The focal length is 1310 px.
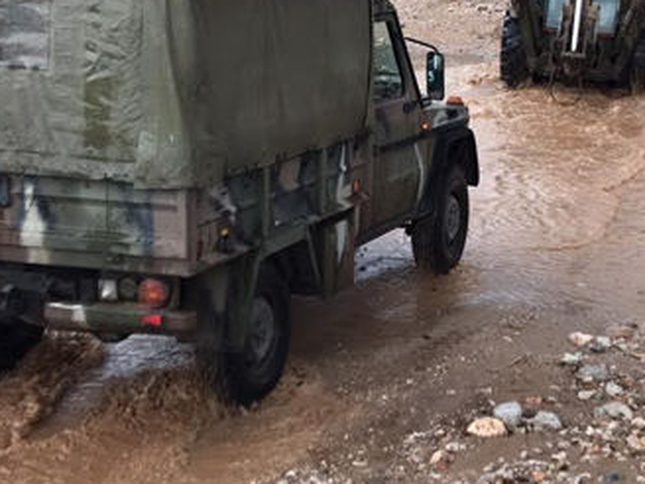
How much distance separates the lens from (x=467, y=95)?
18.5 meters

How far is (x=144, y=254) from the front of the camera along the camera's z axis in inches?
231

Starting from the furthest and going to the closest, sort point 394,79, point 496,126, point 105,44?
point 496,126 → point 394,79 → point 105,44

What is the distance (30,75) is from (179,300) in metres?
1.24

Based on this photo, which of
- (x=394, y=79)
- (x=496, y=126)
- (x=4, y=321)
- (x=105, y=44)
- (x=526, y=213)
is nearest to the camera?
(x=105, y=44)

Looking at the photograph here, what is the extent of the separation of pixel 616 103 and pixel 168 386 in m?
12.0

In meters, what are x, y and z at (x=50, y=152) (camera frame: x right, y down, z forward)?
(-1.24, -0.41, 5.99)

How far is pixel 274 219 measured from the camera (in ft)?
21.5

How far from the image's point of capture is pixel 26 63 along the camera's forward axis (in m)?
6.05

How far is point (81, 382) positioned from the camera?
287 inches

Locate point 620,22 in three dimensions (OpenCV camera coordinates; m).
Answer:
(4.02, -2.95, 17.39)

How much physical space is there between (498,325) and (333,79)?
2.31 m

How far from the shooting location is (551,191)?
13.0 m

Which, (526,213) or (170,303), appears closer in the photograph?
(170,303)

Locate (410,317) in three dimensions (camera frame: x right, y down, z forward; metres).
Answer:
(0.58, 0.50, 8.70)

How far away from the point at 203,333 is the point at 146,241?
0.57 metres

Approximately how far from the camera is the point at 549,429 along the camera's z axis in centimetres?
631

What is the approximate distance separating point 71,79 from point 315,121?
1426mm

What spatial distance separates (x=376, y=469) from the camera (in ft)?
19.9

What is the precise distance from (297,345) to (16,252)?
2.32 meters

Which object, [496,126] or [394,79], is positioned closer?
[394,79]

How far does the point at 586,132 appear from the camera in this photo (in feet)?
52.8

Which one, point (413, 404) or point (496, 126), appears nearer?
point (413, 404)
